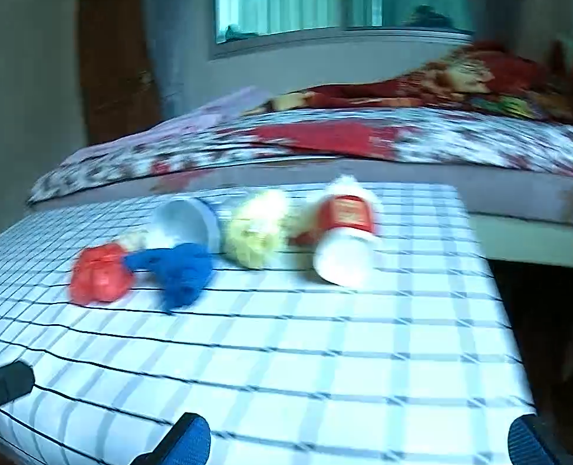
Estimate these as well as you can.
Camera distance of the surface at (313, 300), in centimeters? 29.5 centimeters, roughly.
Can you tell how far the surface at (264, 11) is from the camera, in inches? Somewhere near 81.2 inches.
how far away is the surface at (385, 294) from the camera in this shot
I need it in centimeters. The camera is 28.4 centimeters from the surface at (385, 294).
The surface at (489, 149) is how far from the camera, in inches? Somewhere near 23.1 inches.
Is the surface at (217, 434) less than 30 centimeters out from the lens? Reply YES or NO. YES
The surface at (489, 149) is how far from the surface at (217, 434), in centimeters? Somewhere around 63.9 centimeters.
